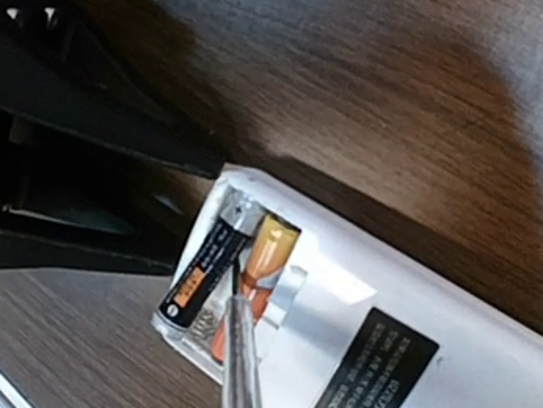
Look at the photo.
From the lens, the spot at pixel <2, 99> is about 0.103 m away.
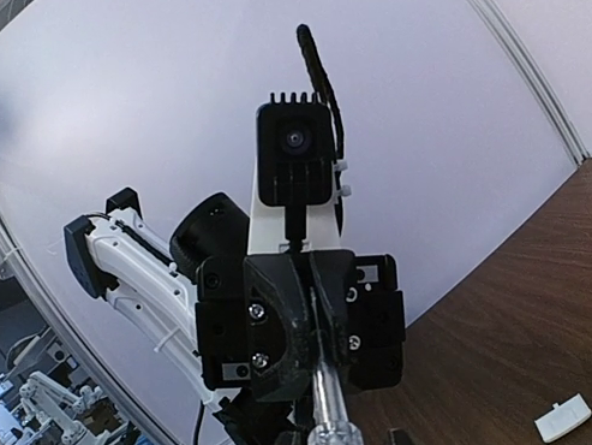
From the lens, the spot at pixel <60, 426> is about 1.075 m away.
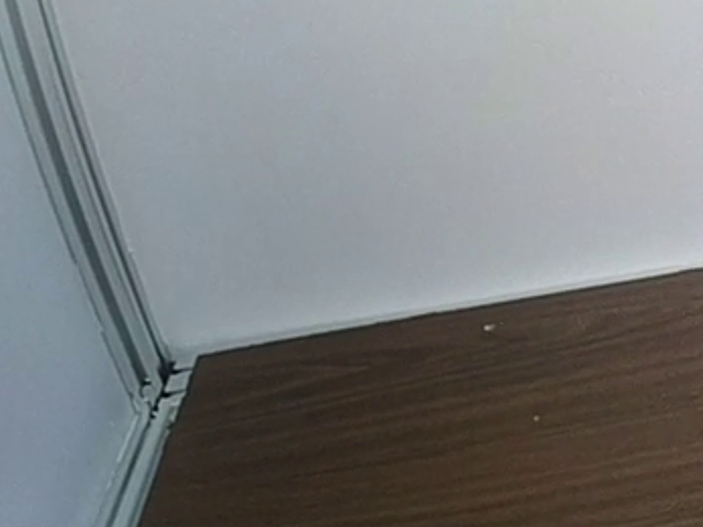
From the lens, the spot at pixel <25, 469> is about 0.326 m away.
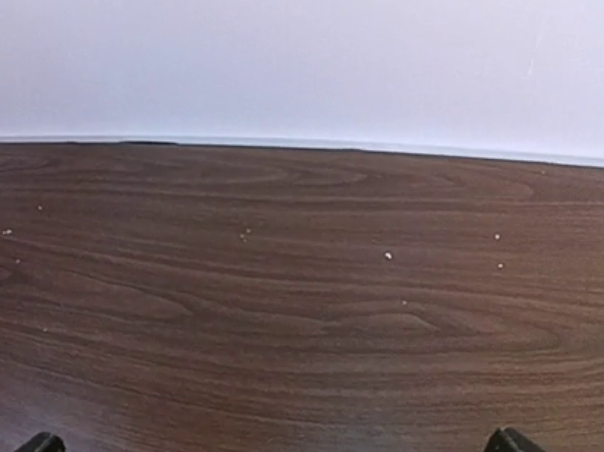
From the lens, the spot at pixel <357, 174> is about 0.533 m away.
